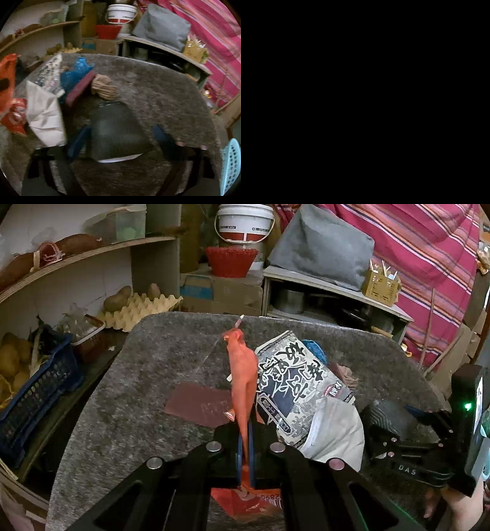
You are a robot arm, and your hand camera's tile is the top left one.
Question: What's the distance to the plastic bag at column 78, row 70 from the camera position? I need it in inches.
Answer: 6.5 in

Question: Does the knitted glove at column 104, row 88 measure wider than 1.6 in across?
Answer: Yep

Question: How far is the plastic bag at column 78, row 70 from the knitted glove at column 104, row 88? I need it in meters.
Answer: 0.065 m

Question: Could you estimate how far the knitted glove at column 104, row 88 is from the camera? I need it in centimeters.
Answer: 16.6 cm

